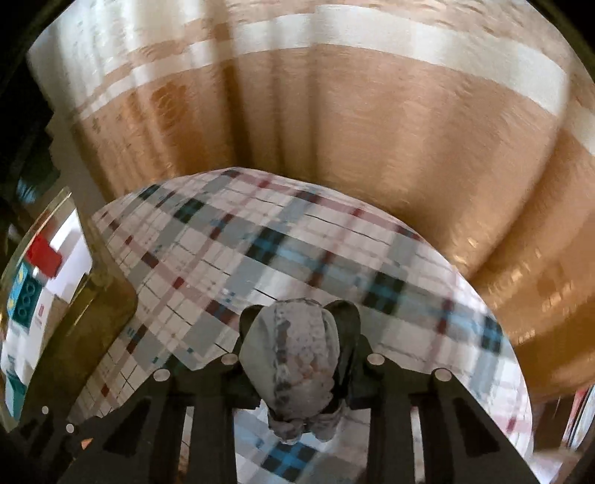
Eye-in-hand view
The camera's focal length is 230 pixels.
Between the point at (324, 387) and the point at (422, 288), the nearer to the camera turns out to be the point at (324, 387).
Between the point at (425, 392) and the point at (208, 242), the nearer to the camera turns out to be the point at (425, 392).
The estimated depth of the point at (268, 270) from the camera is 14.1cm.
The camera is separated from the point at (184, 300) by 13.6cm.
